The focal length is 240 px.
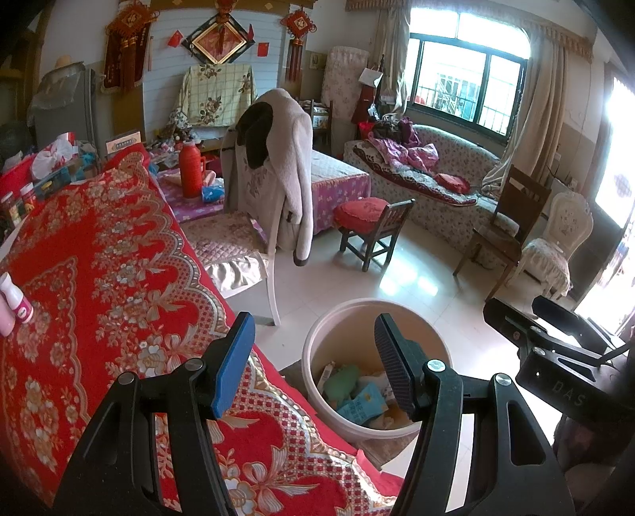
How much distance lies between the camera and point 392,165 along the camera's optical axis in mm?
2243

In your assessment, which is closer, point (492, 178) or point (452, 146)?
point (492, 178)

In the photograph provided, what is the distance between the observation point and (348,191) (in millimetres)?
1794

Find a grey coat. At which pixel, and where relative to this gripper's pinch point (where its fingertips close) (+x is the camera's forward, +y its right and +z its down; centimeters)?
(274,167), offset (54.0, -11.4, -30.3)

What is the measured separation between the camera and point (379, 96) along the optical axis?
2.669m

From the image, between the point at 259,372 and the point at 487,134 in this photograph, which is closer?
the point at 259,372

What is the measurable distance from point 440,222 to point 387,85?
207.5 cm

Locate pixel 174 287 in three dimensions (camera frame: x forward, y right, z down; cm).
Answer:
(36.6, -23.7, 4.7)

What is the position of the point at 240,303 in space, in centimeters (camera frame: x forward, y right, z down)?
(127.8, -39.7, 23.9)

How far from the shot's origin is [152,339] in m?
0.286

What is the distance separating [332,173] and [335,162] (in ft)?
0.994

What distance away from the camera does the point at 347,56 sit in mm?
2439

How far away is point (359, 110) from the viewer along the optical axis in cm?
280.7

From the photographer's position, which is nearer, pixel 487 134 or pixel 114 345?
pixel 114 345

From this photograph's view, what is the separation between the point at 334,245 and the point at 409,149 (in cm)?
146.8

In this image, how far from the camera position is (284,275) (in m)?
1.486

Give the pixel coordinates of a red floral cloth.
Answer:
[99,278]

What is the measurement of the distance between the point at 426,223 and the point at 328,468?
227.4 cm

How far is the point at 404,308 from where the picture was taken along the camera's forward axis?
1.481 ft
